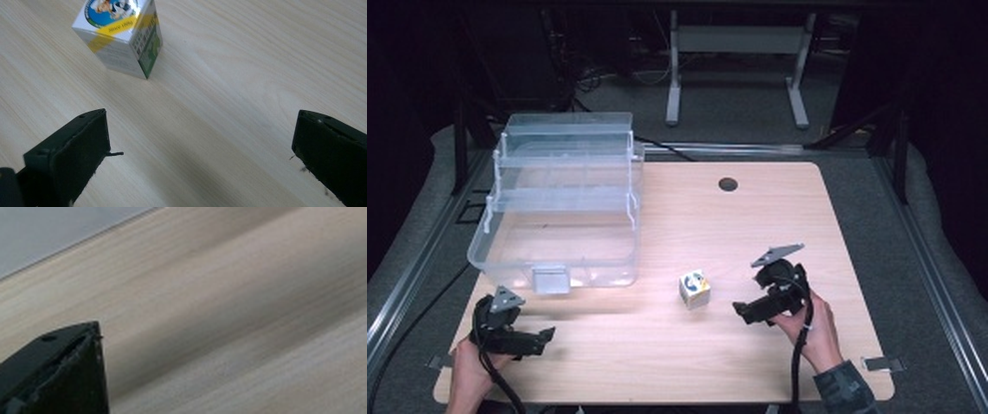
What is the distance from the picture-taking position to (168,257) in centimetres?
14.9

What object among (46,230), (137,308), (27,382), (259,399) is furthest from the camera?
(46,230)

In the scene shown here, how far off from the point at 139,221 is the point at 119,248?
1.3 centimetres

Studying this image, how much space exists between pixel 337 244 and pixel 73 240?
95 mm

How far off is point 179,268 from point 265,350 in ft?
0.137

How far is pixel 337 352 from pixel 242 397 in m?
0.033

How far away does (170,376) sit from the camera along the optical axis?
0.435ft

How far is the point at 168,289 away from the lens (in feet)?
0.474

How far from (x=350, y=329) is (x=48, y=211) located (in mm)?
119

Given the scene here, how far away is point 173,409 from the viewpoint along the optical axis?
0.422 ft

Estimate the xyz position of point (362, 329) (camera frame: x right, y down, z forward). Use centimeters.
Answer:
(5.7, 0.6, 12.4)

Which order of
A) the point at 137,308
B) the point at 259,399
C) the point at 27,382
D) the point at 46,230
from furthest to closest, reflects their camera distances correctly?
the point at 46,230 → the point at 137,308 → the point at 259,399 → the point at 27,382

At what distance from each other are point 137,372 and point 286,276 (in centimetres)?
5.8

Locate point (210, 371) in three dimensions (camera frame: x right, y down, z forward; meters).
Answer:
(0.009, 0.019, 0.130)

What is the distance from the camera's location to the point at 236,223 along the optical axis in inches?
5.85

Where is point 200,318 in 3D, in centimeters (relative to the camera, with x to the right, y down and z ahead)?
(0.6, 0.3, 13.8)

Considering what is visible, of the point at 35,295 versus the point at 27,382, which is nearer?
the point at 27,382

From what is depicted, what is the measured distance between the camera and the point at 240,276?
0.140 m

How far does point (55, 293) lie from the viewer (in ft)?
0.502

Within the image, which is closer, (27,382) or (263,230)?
(27,382)

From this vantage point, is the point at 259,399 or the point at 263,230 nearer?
the point at 259,399

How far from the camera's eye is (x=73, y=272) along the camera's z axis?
15.5 centimetres

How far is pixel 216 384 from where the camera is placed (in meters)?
0.128
